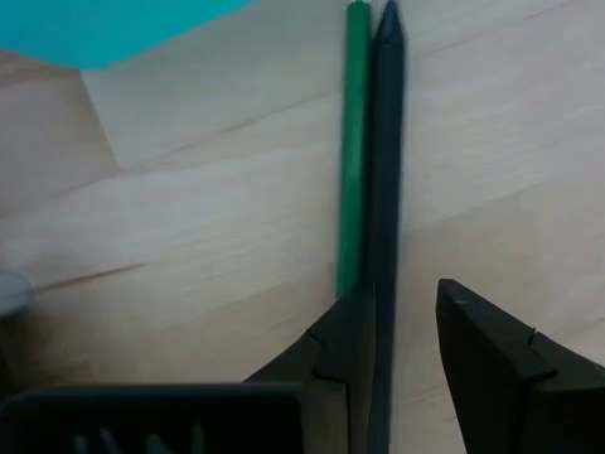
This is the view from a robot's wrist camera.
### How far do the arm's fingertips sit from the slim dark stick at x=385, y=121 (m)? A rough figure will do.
0.05m

